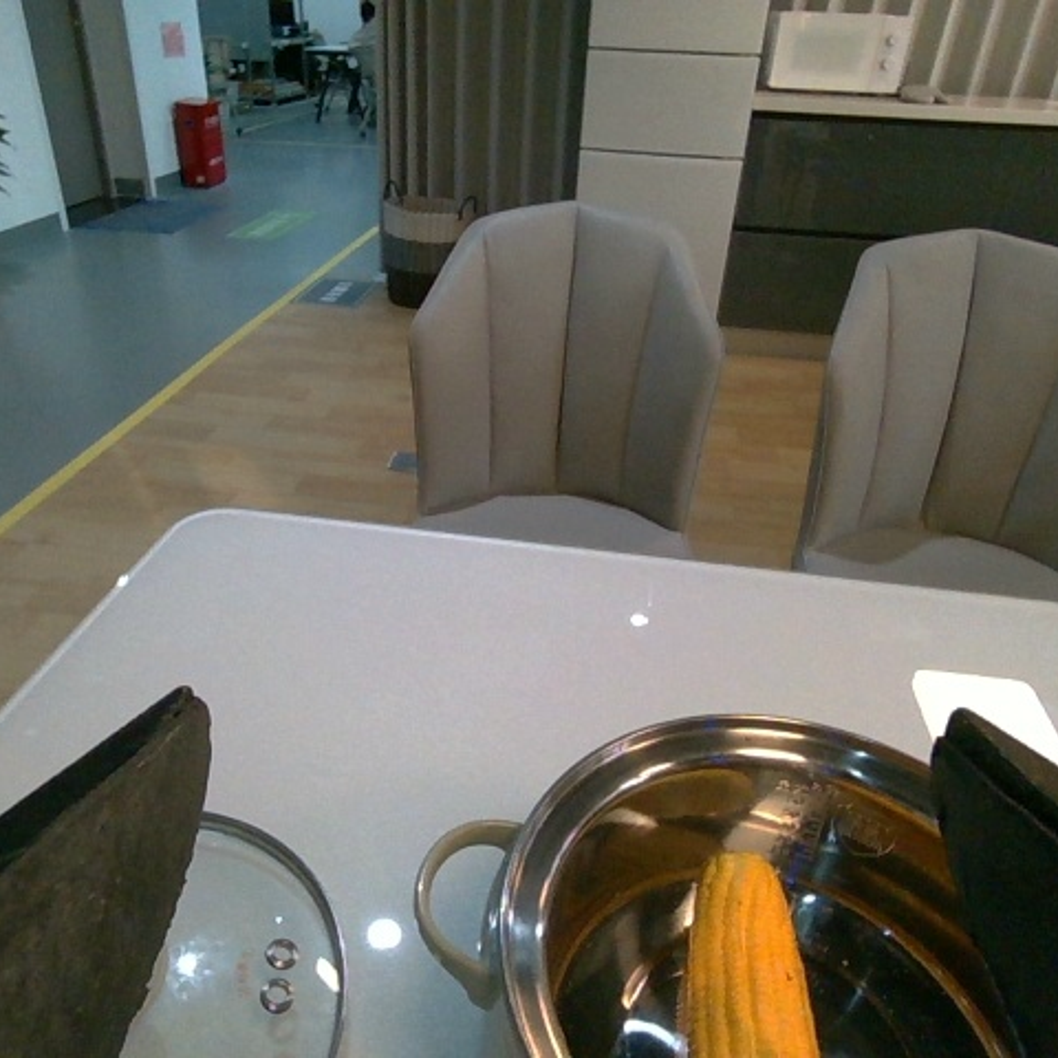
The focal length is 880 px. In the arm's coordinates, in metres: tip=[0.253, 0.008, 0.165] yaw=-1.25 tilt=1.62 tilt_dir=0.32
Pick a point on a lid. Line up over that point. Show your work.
Lid: at (252, 970)
Going straight down, the gripper lands: below the image
Gap right in the image ≈ -0.121 m
Gap up in the image ≈ 0.225 m
Image right, in the arm's axes = (cos(yaw), sin(yaw)) = (cos(-1.25), sin(-1.25)) = (0.315, -0.949)
Image up, in the arm's axes = (-sin(yaw), cos(yaw)) = (0.949, 0.315)
Move = gap right × image right + gap up × image up = -0.121 × (0.315, -0.949) + 0.225 × (0.949, 0.315) = (0.175, 0.186) m
Goal = tip + move = (0.253, 0.008) + (0.175, 0.186) = (0.428, 0.194) m
Length of the move = √(0.175² + 0.186²) = 0.255 m
Lined up before the move (within 0.02 m)? 0.255 ≥ 0.02, so no
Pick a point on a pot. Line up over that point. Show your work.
Pot: at (574, 970)
Going straight down, the gripper lands: below the image
Gap right in the image ≈ 0.039 m
Gap up in the image ≈ 0.181 m
Image right, in the arm's axes = (cos(yaw), sin(yaw)) = (cos(-1.25), sin(-1.25)) = (0.315, -0.949)
Image up, in the arm's axes = (-sin(yaw), cos(yaw)) = (0.949, 0.315)
Move = gap right × image right + gap up × image up = 0.039 × (0.315, -0.949) + 0.181 × (0.949, 0.315) = (0.184, 0.020) m
Goal = tip + move = (0.253, 0.008) + (0.184, 0.020) = (0.437, 0.028) m
Length of the move = √(0.184² + 0.020²) = 0.185 m
Lined up before the move (within 0.02 m)? 0.185 ≥ 0.02, so no
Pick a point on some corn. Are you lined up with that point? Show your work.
Corn: at (746, 1008)
Going straight down, the gripper lands: below the image
Gap right in the image ≈ 0.084 m
Gap up in the image ≈ 0.108 m
Image right, in the arm's axes = (cos(yaw), sin(yaw)) = (cos(-1.25), sin(-1.25)) = (0.315, -0.949)
Image up, in the arm's axes = (-sin(yaw), cos(yaw)) = (0.949, 0.315)
Move = gap right × image right + gap up × image up = 0.084 × (0.315, -0.949) + 0.108 × (0.949, 0.315) = (0.129, -0.046) m
Goal = tip + move = (0.253, 0.008) + (0.129, -0.046) = (0.382, -0.038) m
Length of the move = √(0.129² + (-0.046)²) = 0.137 m
Lined up (within 0.02 m)? 0.137 ≥ 0.02, so no
